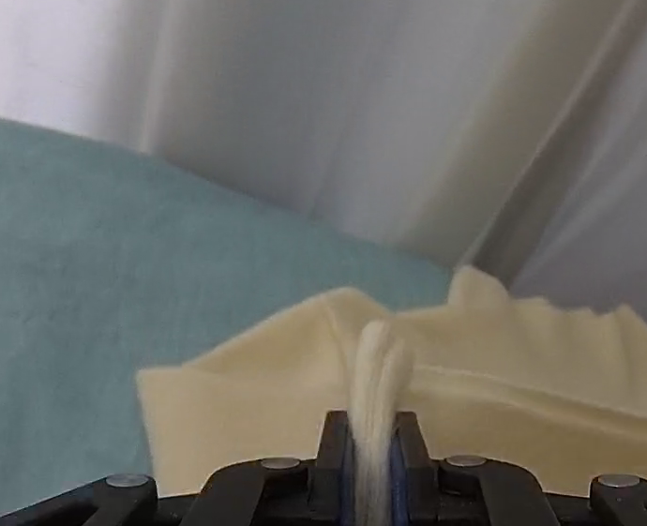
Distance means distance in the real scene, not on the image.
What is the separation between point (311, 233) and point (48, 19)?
0.760 feet

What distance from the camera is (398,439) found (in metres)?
0.128

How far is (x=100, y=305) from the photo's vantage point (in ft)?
1.076

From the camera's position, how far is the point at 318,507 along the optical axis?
3.81 inches

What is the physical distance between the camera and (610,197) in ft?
1.701

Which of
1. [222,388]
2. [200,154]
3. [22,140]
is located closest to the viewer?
[222,388]

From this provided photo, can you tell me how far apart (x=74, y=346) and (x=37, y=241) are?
7.2 centimetres

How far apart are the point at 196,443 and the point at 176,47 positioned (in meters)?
0.271

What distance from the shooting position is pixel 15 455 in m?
0.254

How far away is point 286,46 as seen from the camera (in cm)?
43.0

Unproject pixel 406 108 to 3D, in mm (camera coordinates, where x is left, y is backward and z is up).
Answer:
(-53, -448, 101)

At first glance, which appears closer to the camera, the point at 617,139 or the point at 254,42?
the point at 254,42

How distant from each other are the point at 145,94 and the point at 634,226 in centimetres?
39.2

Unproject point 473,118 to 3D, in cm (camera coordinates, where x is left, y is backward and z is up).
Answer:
(-9.1, -41.8, 8.9)

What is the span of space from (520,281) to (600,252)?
72 millimetres

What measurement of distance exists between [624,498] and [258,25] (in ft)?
1.273

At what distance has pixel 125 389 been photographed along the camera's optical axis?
0.298m

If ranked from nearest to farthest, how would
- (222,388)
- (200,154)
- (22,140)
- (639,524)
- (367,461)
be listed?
1. (639,524)
2. (367,461)
3. (222,388)
4. (22,140)
5. (200,154)

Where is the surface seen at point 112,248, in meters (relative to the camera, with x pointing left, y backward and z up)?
(0.111, -0.359, 0.007)

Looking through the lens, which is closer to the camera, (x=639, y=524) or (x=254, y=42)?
(x=639, y=524)

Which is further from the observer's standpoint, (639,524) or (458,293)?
(458,293)

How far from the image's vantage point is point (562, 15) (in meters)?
0.367

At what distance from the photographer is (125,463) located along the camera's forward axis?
0.269 meters
